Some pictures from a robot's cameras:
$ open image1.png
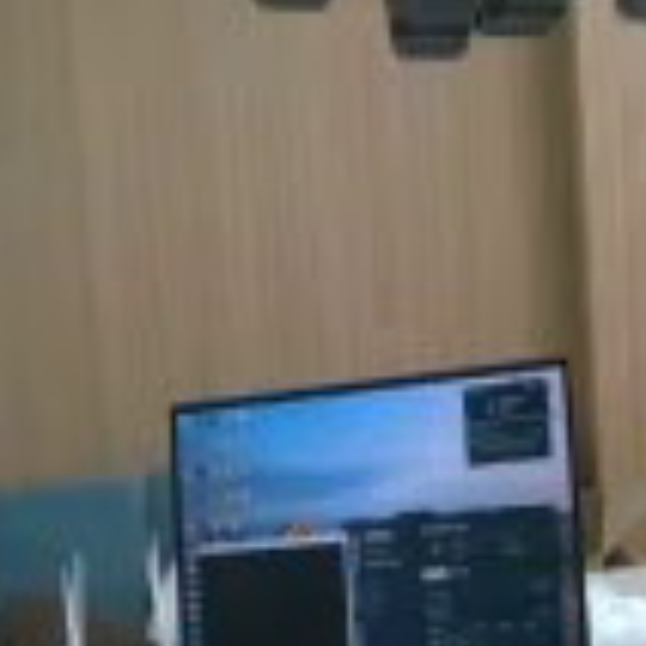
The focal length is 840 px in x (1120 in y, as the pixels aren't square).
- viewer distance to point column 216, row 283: 288 cm
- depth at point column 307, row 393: 114 cm
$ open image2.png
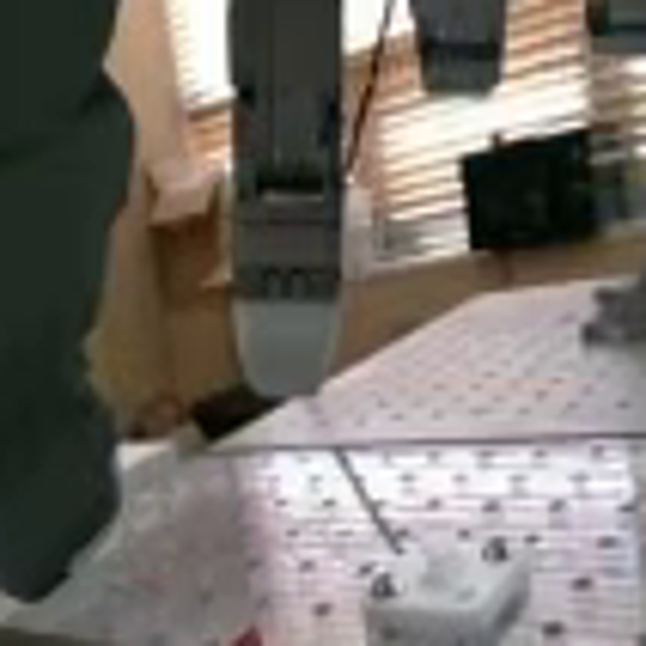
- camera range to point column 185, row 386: 364 cm
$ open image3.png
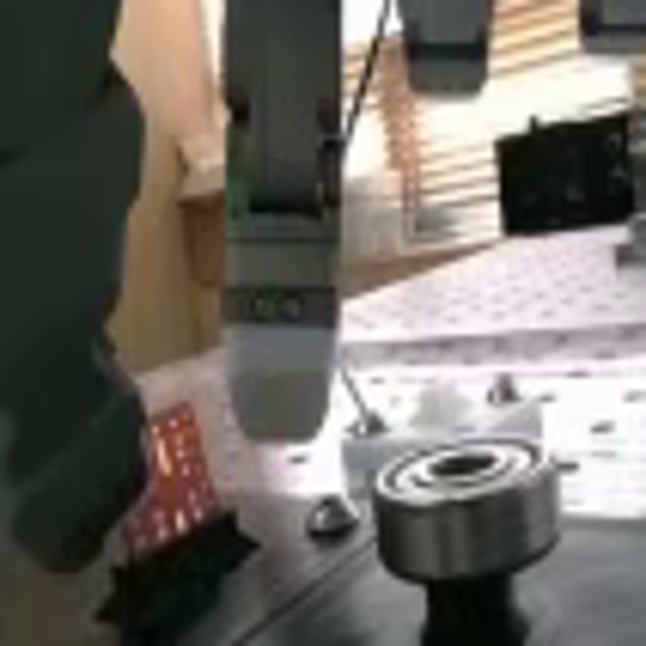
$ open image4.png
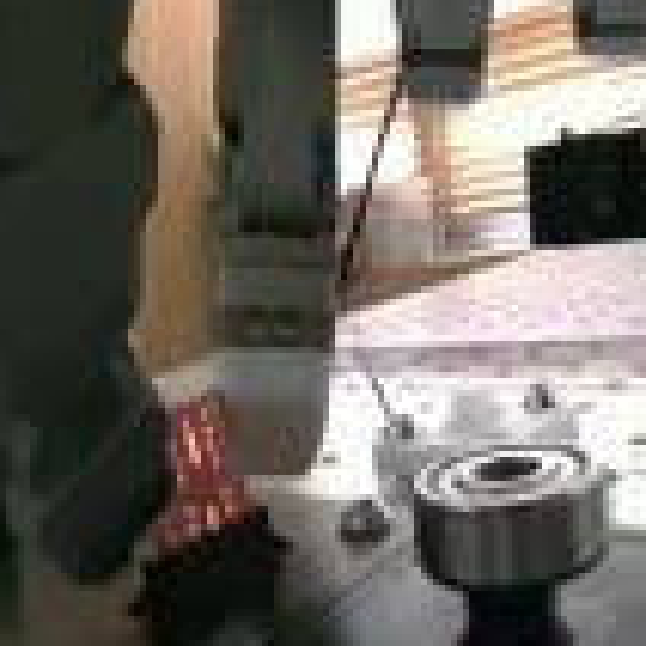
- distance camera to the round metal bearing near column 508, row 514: 9 cm
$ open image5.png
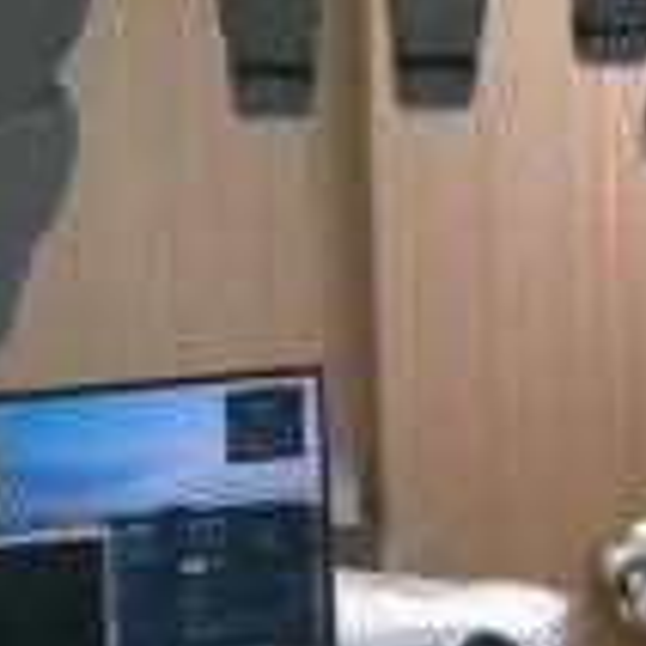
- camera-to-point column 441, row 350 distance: 278 cm
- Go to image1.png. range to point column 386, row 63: 281 cm
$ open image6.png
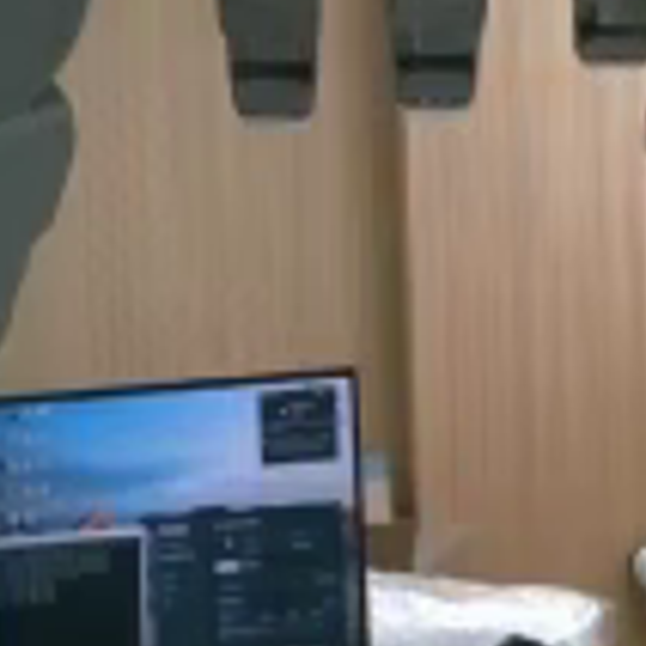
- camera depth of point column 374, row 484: 287 cm
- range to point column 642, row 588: 270 cm
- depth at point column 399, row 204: 286 cm
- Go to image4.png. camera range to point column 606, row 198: 248 cm
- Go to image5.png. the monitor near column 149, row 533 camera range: 117 cm
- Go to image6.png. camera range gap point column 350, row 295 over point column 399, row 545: 59 cm
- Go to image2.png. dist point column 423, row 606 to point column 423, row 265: 270 cm
